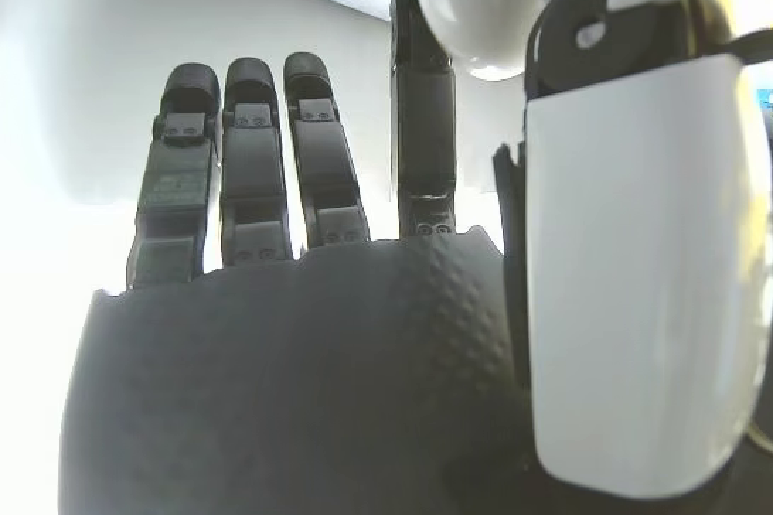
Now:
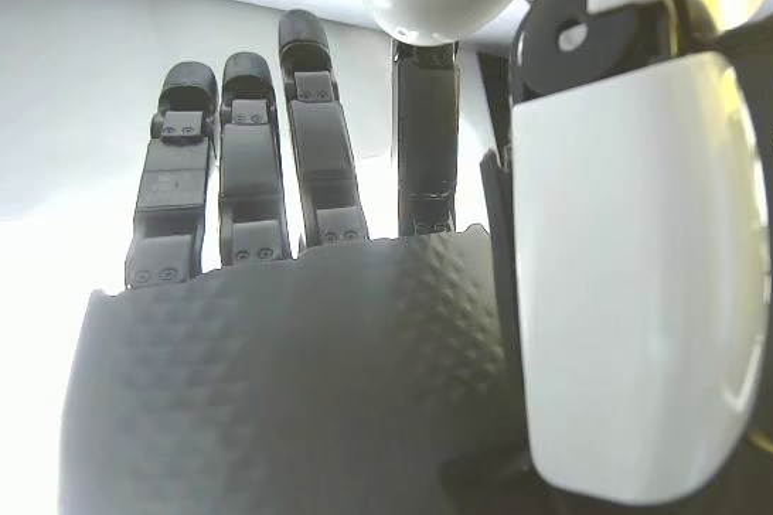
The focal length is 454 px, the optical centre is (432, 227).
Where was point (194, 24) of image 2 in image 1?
[375, 71]
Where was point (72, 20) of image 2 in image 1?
[280, 52]
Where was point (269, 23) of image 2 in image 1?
hidden
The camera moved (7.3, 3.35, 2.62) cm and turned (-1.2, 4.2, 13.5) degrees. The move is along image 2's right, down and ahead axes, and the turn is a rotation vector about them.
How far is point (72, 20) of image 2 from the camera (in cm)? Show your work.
Same point in image 1: (280, 52)
Lens distortion: too large to triangulate
Depth ~ 26.8 cm
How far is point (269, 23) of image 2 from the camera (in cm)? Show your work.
Same point in image 1: hidden, so can't triangulate
Depth ~ 35.0 cm
